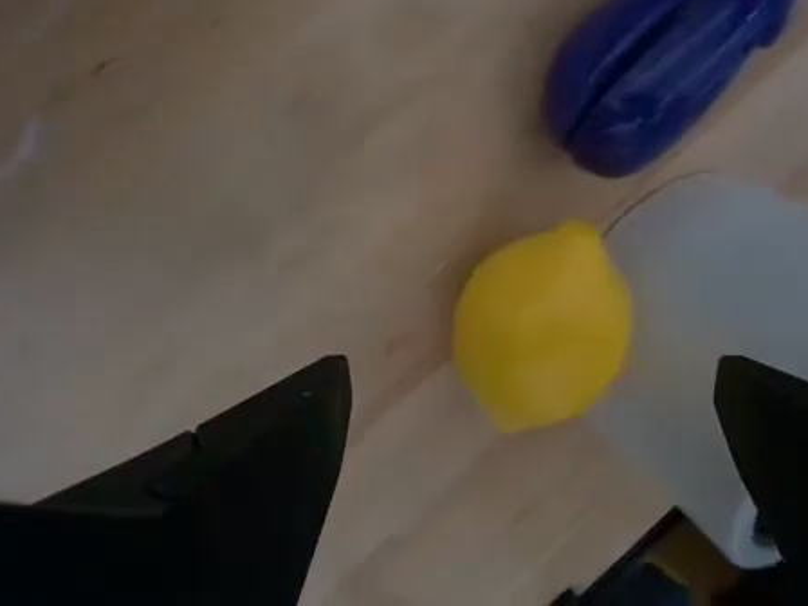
To get the yellow toy lemon to the purple eggplant, which way does it have to go in the frame: down or up?
=> Up
right or left: to end up in the horizontal centre of the frame, which way does the purple eggplant move?
=> Left
Which lateral direction should the yellow toy lemon be displaced in so that it is horizontally centred in the frame, the camera remaining stationary?
=> Left
